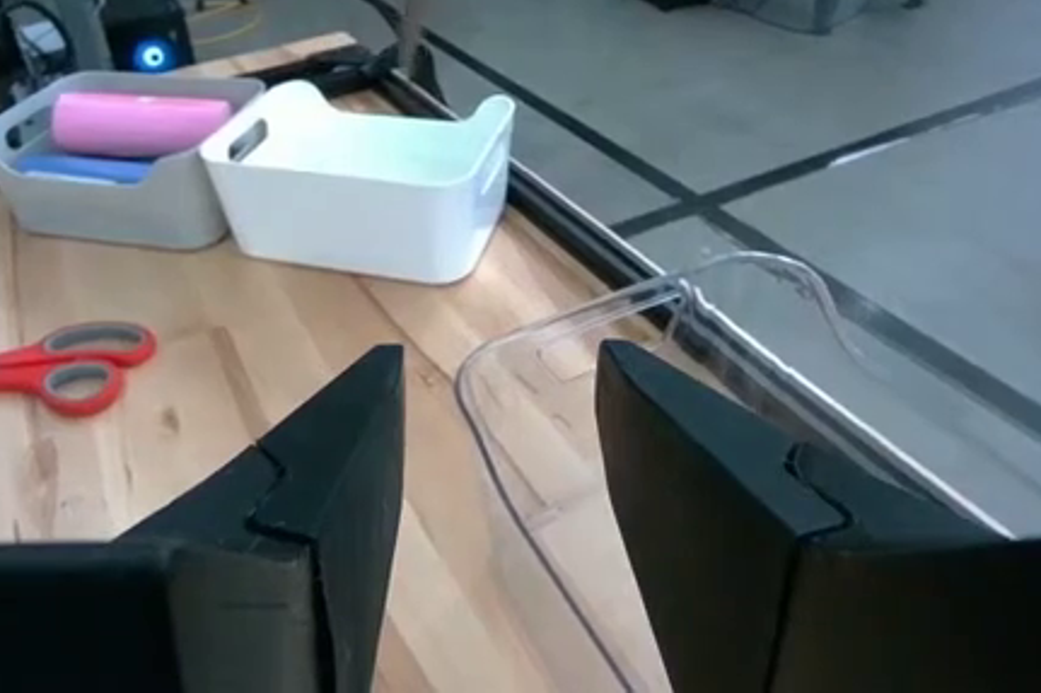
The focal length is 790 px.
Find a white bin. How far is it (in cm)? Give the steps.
Position in the image: (363, 194)
Endpoints: (212, 171), (503, 193)
Span in the image = √((503 − 212)² + (193 − 171)²) = 292 px
Real span ≈ 19.6 cm
Depth = focal length × real span ÷ span in the image = 790 × 19.6 ÷ 292 = 53.0 cm
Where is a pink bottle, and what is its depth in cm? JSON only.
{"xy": [138, 126], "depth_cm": 61.6}
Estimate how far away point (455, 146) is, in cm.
59.6
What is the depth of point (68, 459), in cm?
42.0
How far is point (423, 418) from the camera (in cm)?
43.1
